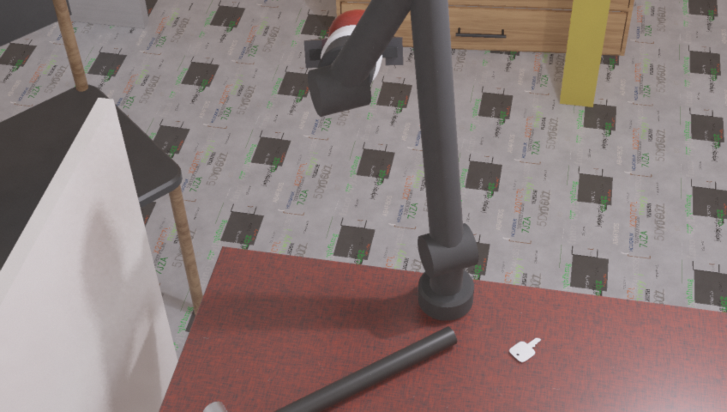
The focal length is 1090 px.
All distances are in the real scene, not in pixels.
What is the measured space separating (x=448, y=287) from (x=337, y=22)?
404 mm

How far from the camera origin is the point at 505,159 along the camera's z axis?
2956mm

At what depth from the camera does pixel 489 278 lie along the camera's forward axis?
2.661 m

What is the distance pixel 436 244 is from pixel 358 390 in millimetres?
202

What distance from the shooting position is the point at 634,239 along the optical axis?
273.8 centimetres

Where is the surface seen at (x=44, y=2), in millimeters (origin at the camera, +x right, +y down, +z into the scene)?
(-675, -431, 2297)

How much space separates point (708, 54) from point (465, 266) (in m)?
2.173

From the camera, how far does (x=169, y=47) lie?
3.344m

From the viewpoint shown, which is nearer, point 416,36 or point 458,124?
point 416,36

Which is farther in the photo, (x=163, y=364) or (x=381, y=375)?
(x=163, y=364)

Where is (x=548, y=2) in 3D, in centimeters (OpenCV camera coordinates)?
(53.3, -58.8, 313.5)

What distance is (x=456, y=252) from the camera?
4.374 ft

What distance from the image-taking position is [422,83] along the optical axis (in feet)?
3.996

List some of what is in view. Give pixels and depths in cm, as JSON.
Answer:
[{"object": "key", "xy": [524, 350], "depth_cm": 136.5}]

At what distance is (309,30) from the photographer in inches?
133.35

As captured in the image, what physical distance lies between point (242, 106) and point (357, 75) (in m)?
1.944

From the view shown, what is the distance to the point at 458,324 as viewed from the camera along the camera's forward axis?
4.600 ft

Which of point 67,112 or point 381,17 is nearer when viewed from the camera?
point 381,17
